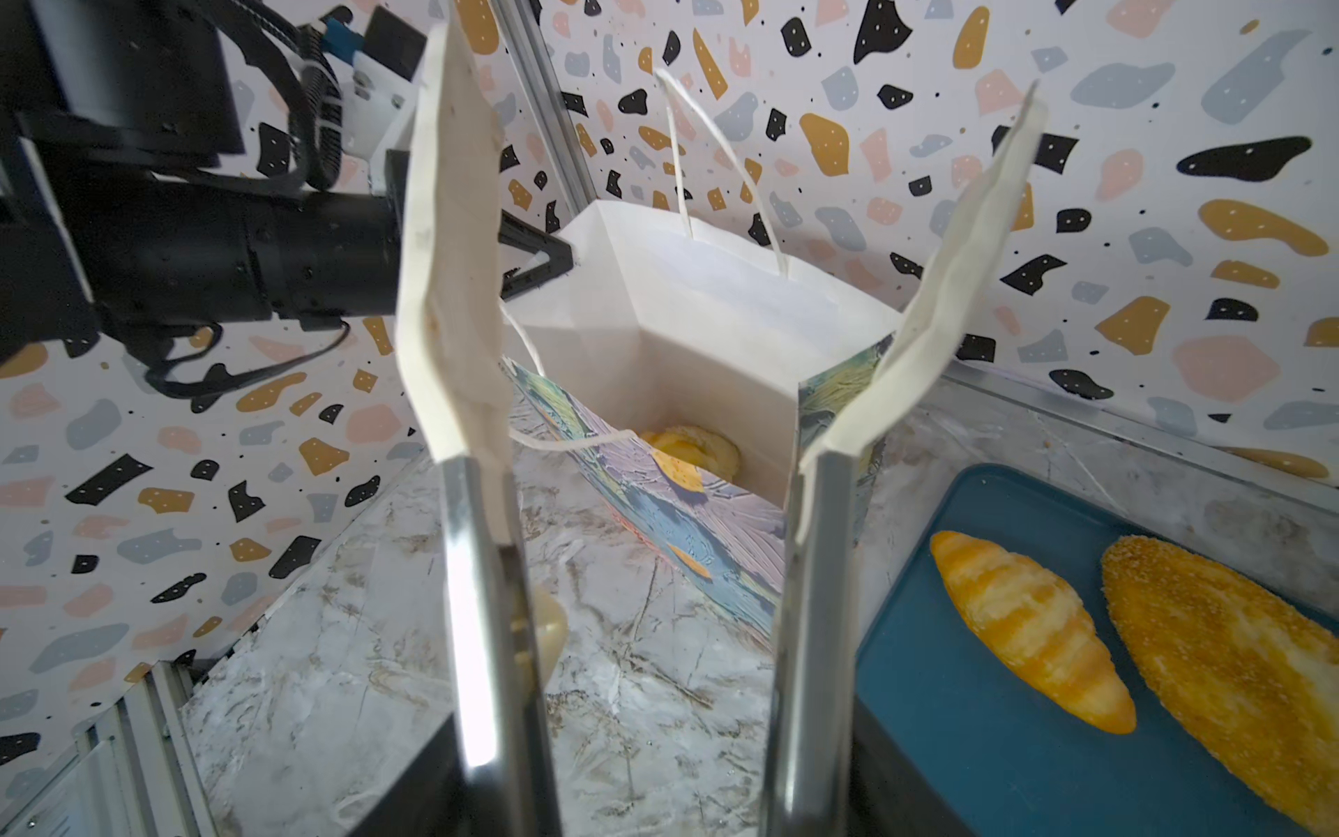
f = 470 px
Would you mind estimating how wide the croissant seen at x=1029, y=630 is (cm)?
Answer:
Maybe 7 cm.
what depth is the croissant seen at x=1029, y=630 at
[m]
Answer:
0.31 m from the camera.
